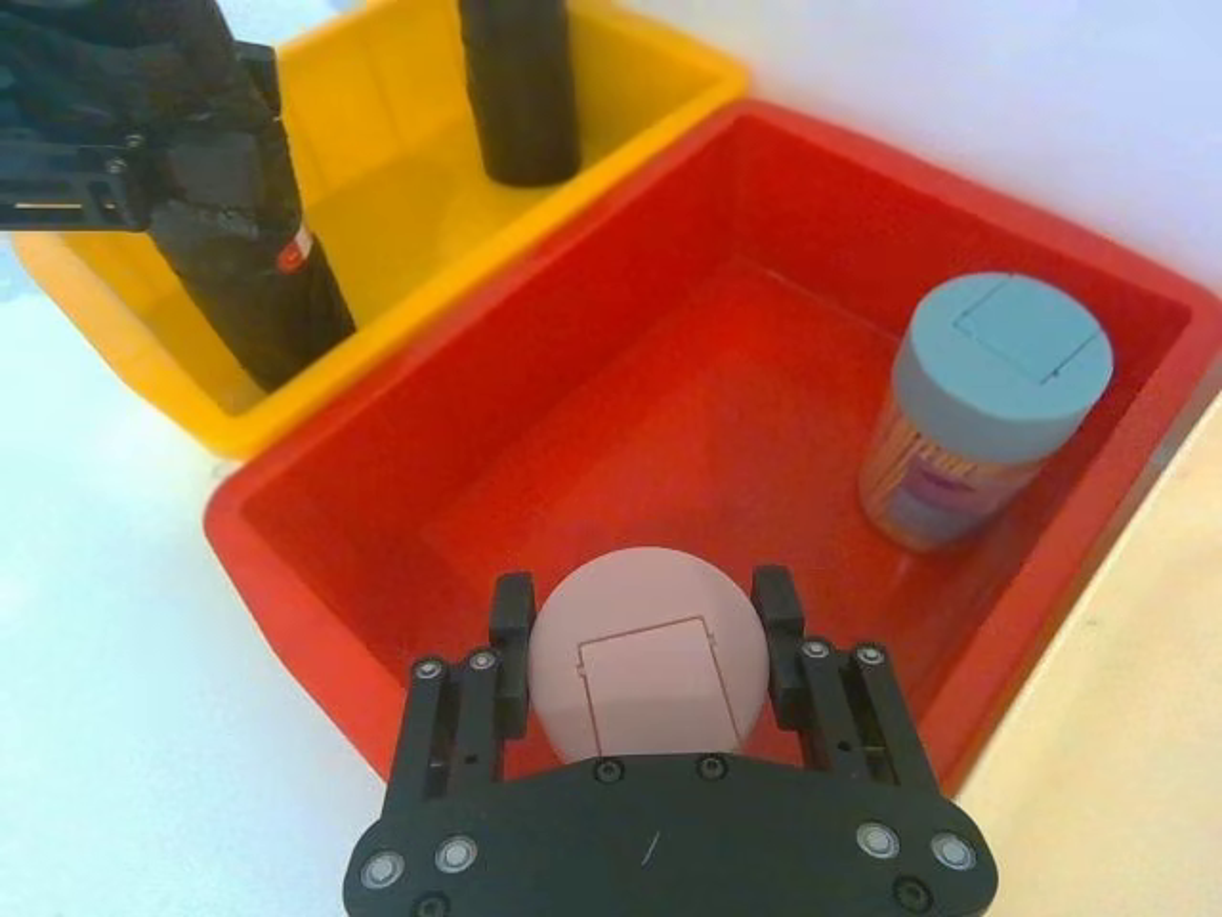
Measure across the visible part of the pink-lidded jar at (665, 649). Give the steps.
True size ≈ 4.6 cm
Edge pixels: (530, 658), (764, 644)
Apparent size = sqrt((764 - 530)^2 + (658 - 644)^2) = 234 px
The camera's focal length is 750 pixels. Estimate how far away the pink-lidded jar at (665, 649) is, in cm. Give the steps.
Depth = focal length * true size / apparent size = 750 * 4.6 / 234 = 14.7 cm
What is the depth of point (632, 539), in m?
0.259
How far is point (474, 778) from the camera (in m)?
0.119
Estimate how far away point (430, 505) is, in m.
0.260
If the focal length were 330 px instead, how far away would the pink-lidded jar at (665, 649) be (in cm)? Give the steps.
Depth = focal length * true size / apparent size = 330 * 4.6 / 234 = 6.5 cm
